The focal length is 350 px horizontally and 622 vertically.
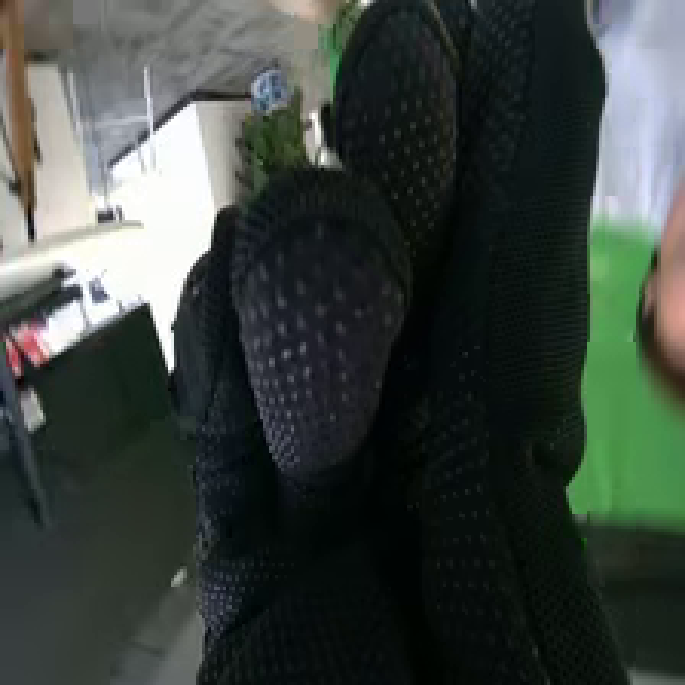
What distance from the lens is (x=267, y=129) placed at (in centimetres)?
217.5
